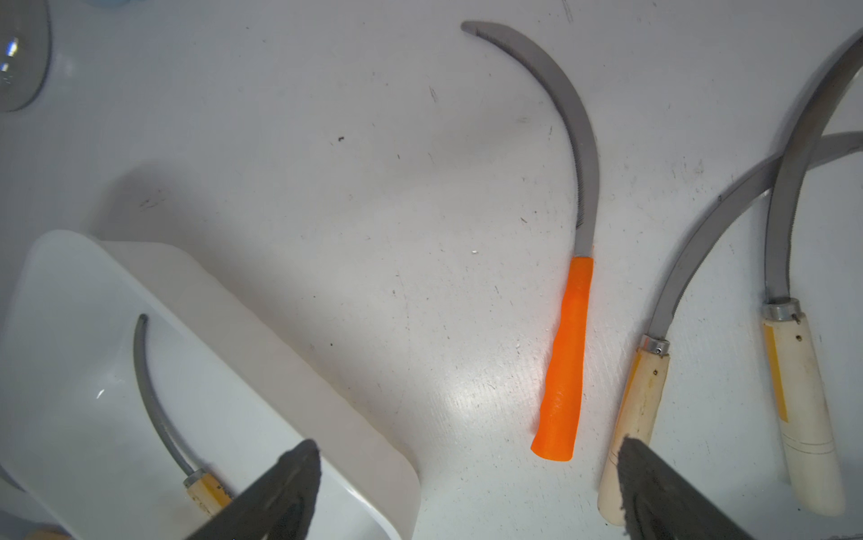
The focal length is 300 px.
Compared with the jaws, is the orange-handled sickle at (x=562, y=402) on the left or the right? right
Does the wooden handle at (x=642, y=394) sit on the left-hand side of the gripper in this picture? No
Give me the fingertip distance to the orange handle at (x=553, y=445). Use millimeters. 159
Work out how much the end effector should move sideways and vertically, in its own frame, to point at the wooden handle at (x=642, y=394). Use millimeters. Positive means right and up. (128, -67)
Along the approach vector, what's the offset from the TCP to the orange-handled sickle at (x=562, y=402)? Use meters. 0.095
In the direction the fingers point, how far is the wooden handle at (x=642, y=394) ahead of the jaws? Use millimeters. 88
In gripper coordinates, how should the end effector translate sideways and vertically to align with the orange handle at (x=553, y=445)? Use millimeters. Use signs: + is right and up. (74, -111)
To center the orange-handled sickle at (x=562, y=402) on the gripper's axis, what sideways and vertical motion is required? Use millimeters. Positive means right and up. (79, -81)
